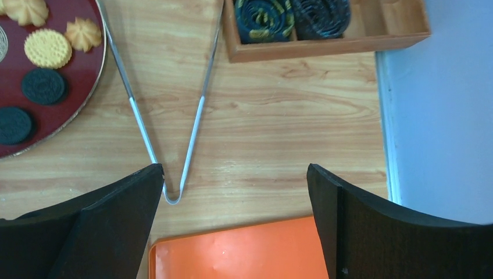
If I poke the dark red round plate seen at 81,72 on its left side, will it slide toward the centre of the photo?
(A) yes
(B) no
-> (A) yes
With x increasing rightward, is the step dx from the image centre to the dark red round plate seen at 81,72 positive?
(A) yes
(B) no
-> (B) no
